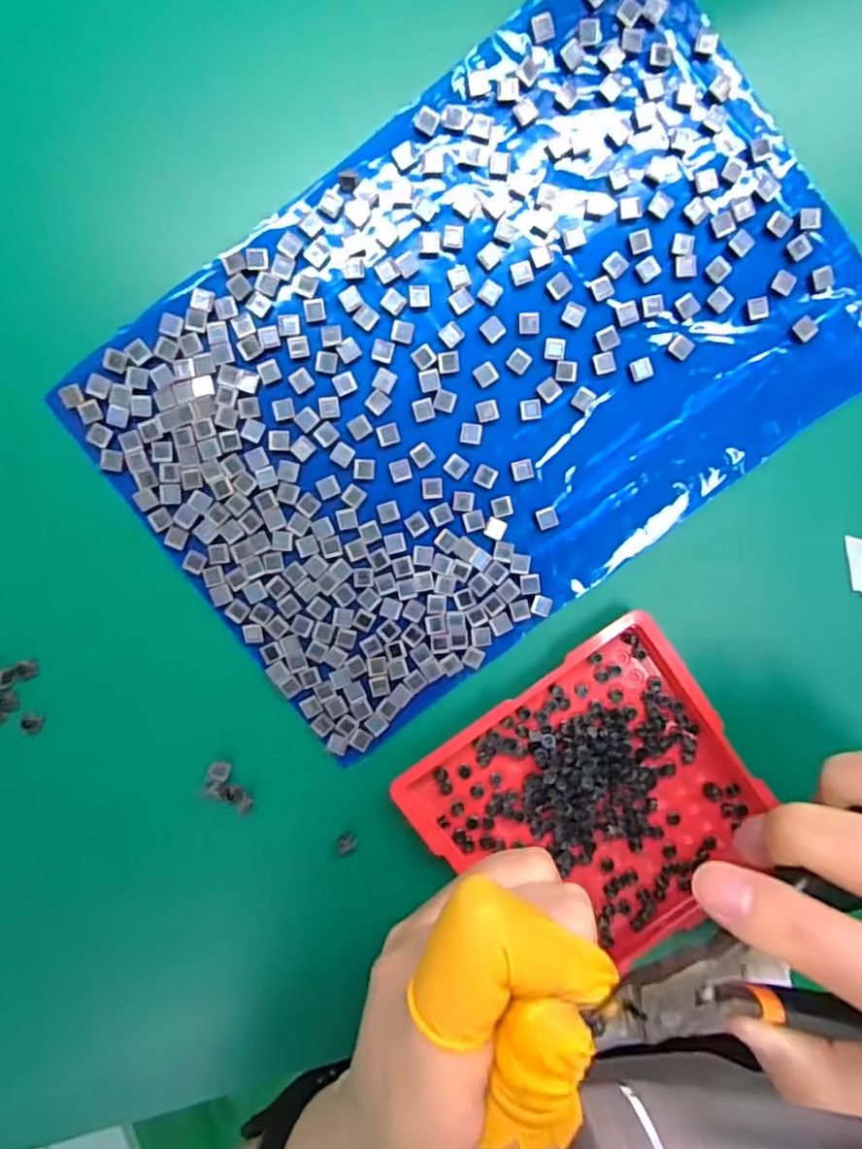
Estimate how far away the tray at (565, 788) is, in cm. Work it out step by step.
Endpoints: (430, 852), (687, 666)
Actual span ≈ 10.5 cm
Span in pixels = √((687 - 430)² + (852 - 666)²) = 317 px
Focal length ≈ 650 px
Distance = focal length × actual span / span in pixels = 650 × 10.5 / 317 = 21.5 cm
